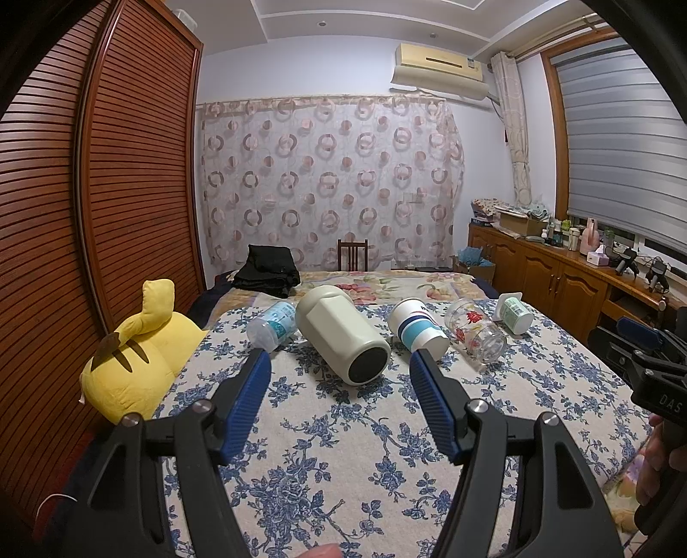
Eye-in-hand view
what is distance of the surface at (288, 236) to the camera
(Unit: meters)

2.121

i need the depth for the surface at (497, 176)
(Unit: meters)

2.000

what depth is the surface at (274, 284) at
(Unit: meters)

1.232

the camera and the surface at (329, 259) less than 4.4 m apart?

yep

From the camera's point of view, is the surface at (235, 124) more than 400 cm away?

nope

